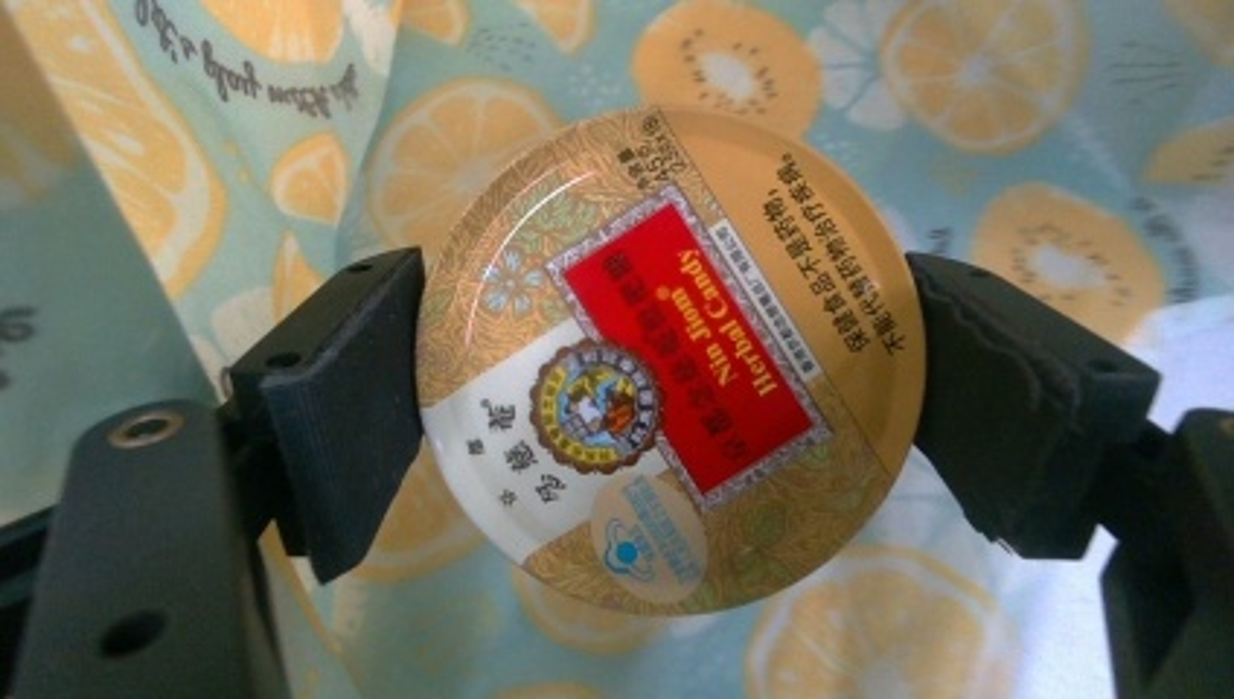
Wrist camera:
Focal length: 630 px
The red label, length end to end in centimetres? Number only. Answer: 3.3
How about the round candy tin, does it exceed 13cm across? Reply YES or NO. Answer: NO
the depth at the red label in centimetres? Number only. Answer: 7.9
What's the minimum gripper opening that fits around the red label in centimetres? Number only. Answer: 1.3
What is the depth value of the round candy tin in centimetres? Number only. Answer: 7.9
